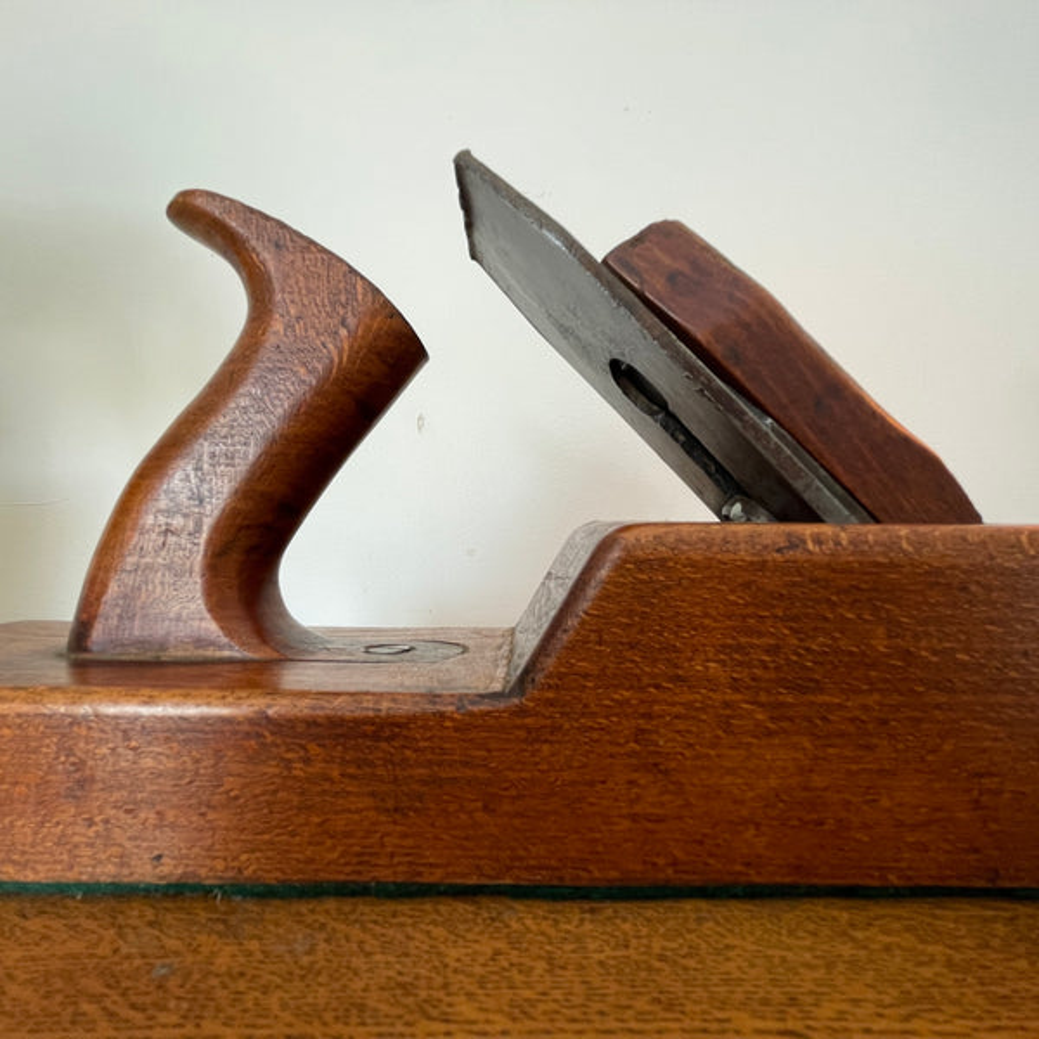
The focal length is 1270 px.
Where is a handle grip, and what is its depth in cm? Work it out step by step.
Pixel: (246, 451)
Edge pixels: (160, 655), (329, 253)
Size in the image = √((329 - 160)² + (655 - 253)²) = 436 px
True size ≈ 10.0 cm
Depth = focal length · true size / size in the image = 1270 · 10.0 / 436 = 29.1 cm
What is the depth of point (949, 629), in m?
0.23
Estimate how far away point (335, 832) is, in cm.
23.3
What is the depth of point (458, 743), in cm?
23.2
